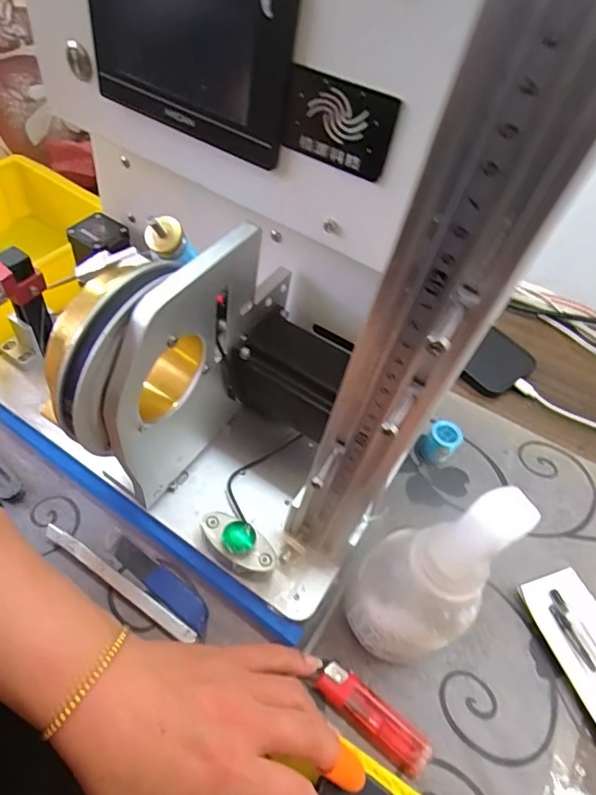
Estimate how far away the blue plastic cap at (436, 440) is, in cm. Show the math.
Endpoints: (455, 423), (422, 462)
True size ≈ 4.5 cm
Size in pixels = √((455 - 422)² + (462 - 423)²) = 51 px
Focal length ≈ 490 px
Depth = focal length · true size / size in pixels = 490 · 4.5 / 51 = 43.2 cm
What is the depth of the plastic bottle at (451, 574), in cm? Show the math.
Endpoints: (355, 637), (533, 503)
True size ≈ 13.1 cm
Size in pixels = √((533 - 355)² + (637 - 503)²) = 223 px
Depth = focal length · true size / size in pixels = 490 · 13.1 / 223 = 28.8 cm
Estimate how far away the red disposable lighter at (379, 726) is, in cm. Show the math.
Endpoints: (319, 669), (424, 765)
True size ≈ 9.3 cm
Size in pixels = √((424 - 319)² + (765 - 669)²) = 142 px
Depth = focal length · true size / size in pixels = 490 · 9.3 / 142 = 32.1 cm
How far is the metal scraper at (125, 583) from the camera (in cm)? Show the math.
Endpoints: (47, 525), (194, 643)
True size ≈ 14.0 cm
Size in pixels = √((194 - 47)² + (643 - 525)²) = 189 px
Depth = focal length · true size / size in pixels = 490 · 14.0 / 189 = 36.3 cm
